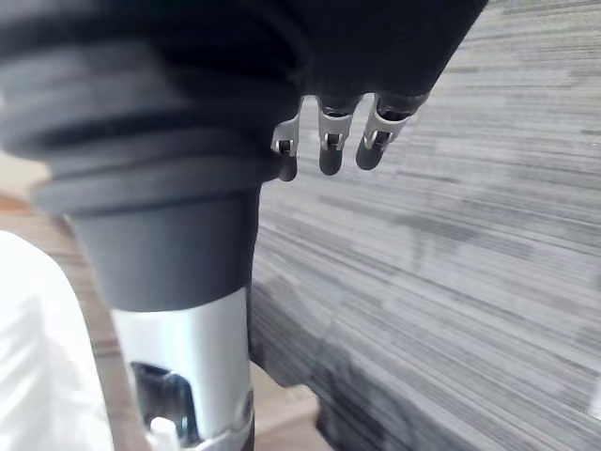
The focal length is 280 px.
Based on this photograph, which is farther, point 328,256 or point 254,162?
point 328,256

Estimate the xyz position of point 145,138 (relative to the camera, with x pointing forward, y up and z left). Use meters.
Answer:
(0.049, 0.017, 0.025)

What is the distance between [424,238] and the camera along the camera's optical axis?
673 millimetres

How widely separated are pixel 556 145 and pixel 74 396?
86.4 cm

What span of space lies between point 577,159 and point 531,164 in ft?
0.233

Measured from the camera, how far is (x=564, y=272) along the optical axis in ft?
1.600

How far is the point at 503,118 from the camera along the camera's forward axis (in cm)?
63.3

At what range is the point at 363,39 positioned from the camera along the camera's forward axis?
0.068 metres

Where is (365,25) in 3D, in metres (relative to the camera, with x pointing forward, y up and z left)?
(0.064, 0.047, -0.016)

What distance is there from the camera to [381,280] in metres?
0.717

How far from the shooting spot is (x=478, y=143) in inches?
25.75

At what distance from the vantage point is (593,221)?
1.574ft

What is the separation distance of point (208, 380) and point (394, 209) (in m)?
0.751

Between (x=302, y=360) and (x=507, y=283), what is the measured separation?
539mm

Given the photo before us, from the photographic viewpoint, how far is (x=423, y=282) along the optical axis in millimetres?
648

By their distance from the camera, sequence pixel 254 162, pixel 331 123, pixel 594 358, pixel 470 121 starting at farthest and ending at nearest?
pixel 470 121, pixel 594 358, pixel 331 123, pixel 254 162

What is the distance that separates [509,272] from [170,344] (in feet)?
2.145

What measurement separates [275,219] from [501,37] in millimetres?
815

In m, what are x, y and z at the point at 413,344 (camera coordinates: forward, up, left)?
(0.626, -0.239, -0.266)

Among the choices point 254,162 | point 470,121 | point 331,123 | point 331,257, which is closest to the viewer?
point 254,162

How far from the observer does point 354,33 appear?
0.214ft

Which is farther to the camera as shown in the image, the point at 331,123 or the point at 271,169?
the point at 331,123

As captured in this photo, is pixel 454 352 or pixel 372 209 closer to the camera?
pixel 454 352
